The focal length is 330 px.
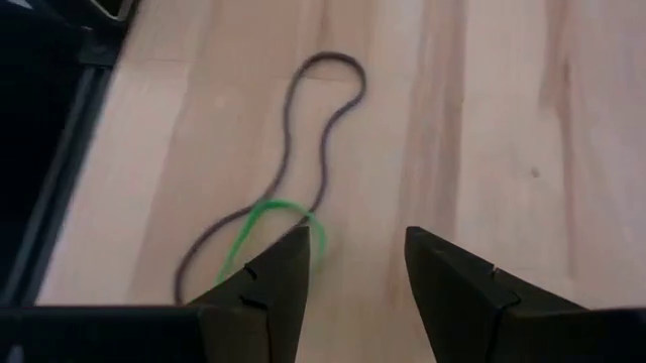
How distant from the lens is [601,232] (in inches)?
5.14

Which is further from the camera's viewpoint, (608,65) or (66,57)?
(66,57)

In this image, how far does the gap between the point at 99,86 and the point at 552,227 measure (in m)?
0.23

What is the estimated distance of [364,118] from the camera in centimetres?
15.4

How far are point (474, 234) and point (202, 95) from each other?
14.4cm

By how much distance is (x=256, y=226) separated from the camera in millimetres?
146

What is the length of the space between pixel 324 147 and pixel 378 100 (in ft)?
0.11

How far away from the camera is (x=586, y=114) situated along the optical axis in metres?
0.14

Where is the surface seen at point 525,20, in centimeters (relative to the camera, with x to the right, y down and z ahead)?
(9.7, -7.9, 15.8)

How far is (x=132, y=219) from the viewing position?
0.502ft

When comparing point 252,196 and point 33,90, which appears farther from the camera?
point 33,90

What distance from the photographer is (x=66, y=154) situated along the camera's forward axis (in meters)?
0.17

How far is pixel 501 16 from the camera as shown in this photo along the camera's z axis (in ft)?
0.52

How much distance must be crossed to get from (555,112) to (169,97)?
0.18 metres

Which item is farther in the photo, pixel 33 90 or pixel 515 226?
pixel 33 90

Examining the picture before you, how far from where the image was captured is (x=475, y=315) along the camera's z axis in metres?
0.07

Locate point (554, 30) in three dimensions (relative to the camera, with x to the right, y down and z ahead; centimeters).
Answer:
(10.9, -7.3, 15.5)

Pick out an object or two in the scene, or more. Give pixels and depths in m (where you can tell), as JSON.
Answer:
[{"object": "black rubber band", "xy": [318, 131]}, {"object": "table", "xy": [359, 272], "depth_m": 0.137}]
